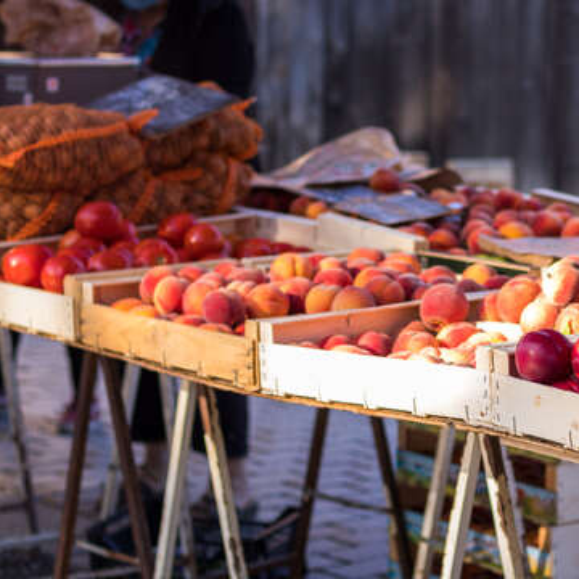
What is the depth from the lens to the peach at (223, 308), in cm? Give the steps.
Edge pixels: (201, 308), (246, 308)
True span parallel to the image plane ≈ 10.3 cm
Span in pixels = 246 - 201 = 45 px
Focal length ≈ 1340 px
Depth = focal length * true span / span in pixels = 1340 * 10.3 / 45 = 306.7 cm
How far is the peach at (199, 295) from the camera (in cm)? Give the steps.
Edge pixels: (205, 283), (183, 314)
True span parallel to the image plane ≈ 9.1 cm
Span in pixels = sqrt((205 - 183)^2 + (314 - 283)^2) = 38 px
Depth = focal length * true span / span in pixels = 1340 * 9.1 / 38 = 320.9 cm
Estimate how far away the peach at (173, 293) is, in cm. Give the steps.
Edge pixels: (175, 275), (163, 315)
True span parallel to the image plane ≈ 10.2 cm
Span in pixels = sqrt((175 - 163)^2 + (315 - 275)^2) = 42 px
Depth = focal length * true span / span in pixels = 1340 * 10.2 / 42 = 325.4 cm
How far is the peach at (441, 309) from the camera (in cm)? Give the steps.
Edge pixels: (418, 306), (469, 306)
True span parallel to the image plane ≈ 11.5 cm
Span in pixels = 469 - 418 = 51 px
Depth = focal length * true span / span in pixels = 1340 * 11.5 / 51 = 302.2 cm
